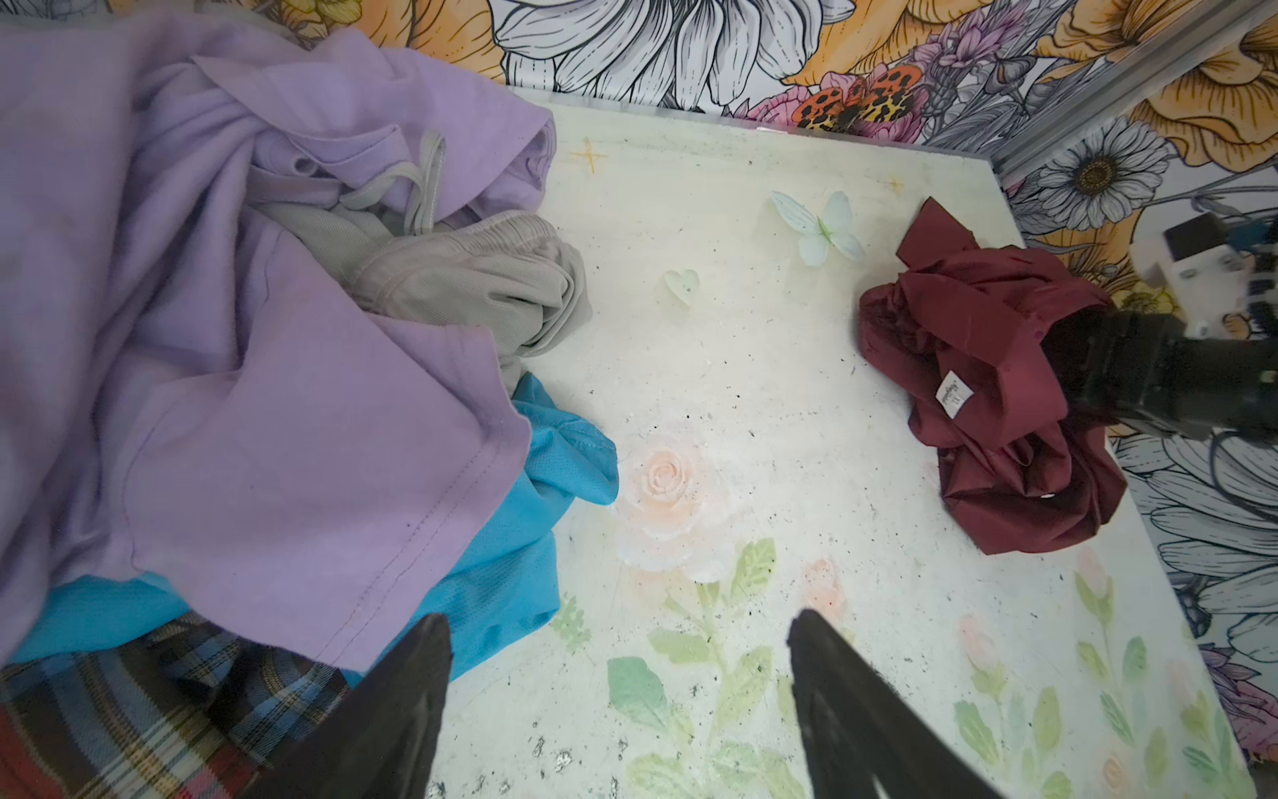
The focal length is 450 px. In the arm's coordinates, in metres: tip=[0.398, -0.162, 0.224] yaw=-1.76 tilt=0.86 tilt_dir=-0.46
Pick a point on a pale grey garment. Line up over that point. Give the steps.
Pale grey garment: at (494, 275)
Where the gripper would land: (529, 598)
Offset right in the picture ≈ -0.033 m
Offset up in the picture ≈ 0.145 m
Picture right, in the arm's axes = (cos(yaw), sin(yaw)) = (cos(-1.76), sin(-1.76)) = (-0.188, -0.982)
Picture up, in the arm's axes = (-sin(yaw), cos(yaw)) = (0.982, -0.188)
Move = offset right × picture right + offset up × picture up = -0.033 × (-0.188, -0.982) + 0.145 × (0.982, -0.188) = (0.149, 0.005) m
New position = tip + move = (0.398, -0.162) + (0.149, 0.005) = (0.547, -0.157) m
Length of the move = √(0.149² + 0.005²) = 0.149 m
Lined up to begin with (within 0.02 m)? 0.149 ≥ 0.02, so no
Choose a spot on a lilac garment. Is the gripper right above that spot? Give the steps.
Lilac garment: at (277, 447)
Where the gripper would land: (529, 598)
Offset right in the picture ≈ -0.101 m
Offset up in the picture ≈ 0.052 m
Picture right, in the arm's axes = (cos(yaw), sin(yaw)) = (cos(-1.76), sin(-1.76)) = (-0.188, -0.982)
Picture up, in the arm's axes = (-sin(yaw), cos(yaw)) = (0.982, -0.188)
Move = offset right × picture right + offset up × picture up = -0.101 × (-0.188, -0.982) + 0.052 × (0.982, -0.188) = (0.070, 0.089) m
New position = tip + move = (0.398, -0.162) + (0.070, 0.089) = (0.468, -0.073) m
Length of the move = √(0.070² + 0.089²) = 0.113 m
Lined up (within 0.02 m)? 0.113 ≥ 0.02, so no
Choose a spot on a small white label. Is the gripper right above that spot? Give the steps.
Small white label: at (952, 395)
Where the gripper would land: (529, 598)
Offset right in the picture ≈ 0.340 m
Offset up in the picture ≈ 0.138 m
Picture right, in the arm's axes = (cos(yaw), sin(yaw)) = (cos(-1.76), sin(-1.76)) = (-0.188, -0.982)
Picture up, in the arm's axes = (-sin(yaw), cos(yaw)) = (0.982, -0.188)
Move = offset right × picture right + offset up × picture up = 0.340 × (-0.188, -0.982) + 0.138 × (0.982, -0.188) = (0.072, -0.360) m
New position = tip + move = (0.398, -0.162) + (0.072, -0.360) = (0.470, -0.522) m
Length of the move = √(0.072² + (-0.360)²) = 0.367 m
Lined up (within 0.02 m)? 0.367 ≥ 0.02, so no
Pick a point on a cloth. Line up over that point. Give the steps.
Cloth: at (965, 314)
Where the gripper would land: (529, 598)
Offset right in the picture ≈ 0.324 m
Offset up in the picture ≈ 0.187 m
Picture right, in the arm's axes = (cos(yaw), sin(yaw)) = (cos(-1.76), sin(-1.76)) = (-0.188, -0.982)
Picture up, in the arm's axes = (-sin(yaw), cos(yaw)) = (0.982, -0.188)
Move = offset right × picture right + offset up × picture up = 0.324 × (-0.188, -0.982) + 0.187 × (0.982, -0.188) = (0.123, -0.353) m
New position = tip + move = (0.398, -0.162) + (0.123, -0.353) = (0.521, -0.515) m
Length of the move = √(0.123² + (-0.353)²) = 0.374 m
Lined up to begin with (within 0.02 m)? 0.374 ≥ 0.02, so no
